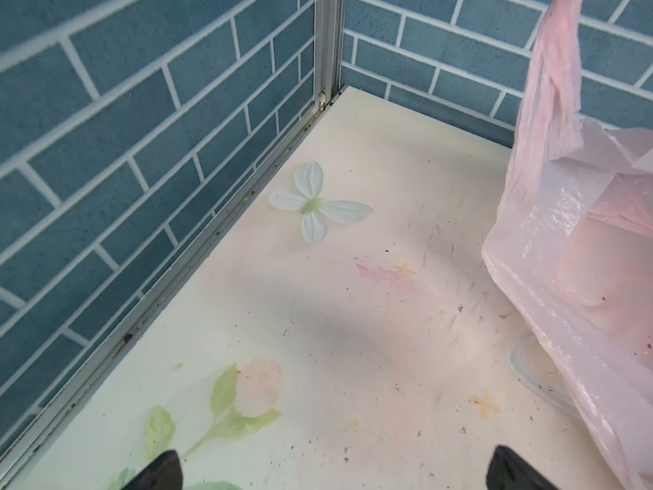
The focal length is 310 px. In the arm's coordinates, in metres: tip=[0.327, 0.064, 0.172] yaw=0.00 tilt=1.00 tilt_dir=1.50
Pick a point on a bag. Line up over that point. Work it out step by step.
Bag: pixel (622, 298)
Spot straight below the gripper: (308, 473)
Error right in the picture ≈ 0.330 m
Error up in the picture ≈ 0.147 m
Picture right, in the arm's axes = (cos(yaw), sin(yaw)) = (cos(0.00), sin(0.00)) = (1.000, 0.000)
Picture up, in the arm's axes = (-sin(yaw), cos(yaw)) = (0.000, 1.000)
Move = error right × picture right + error up × picture up = 0.330 × (1.000, 0.000) + 0.147 × (0.000, 1.000) = (0.330, 0.147) m
New position = tip + move = (0.327, 0.064) + (0.330, 0.147) = (0.657, 0.211) m
Distance to move = √(0.330² + 0.147²) = 0.361 m
Lined up before moving (within 0.02 m)? 0.361 ≥ 0.02, so no
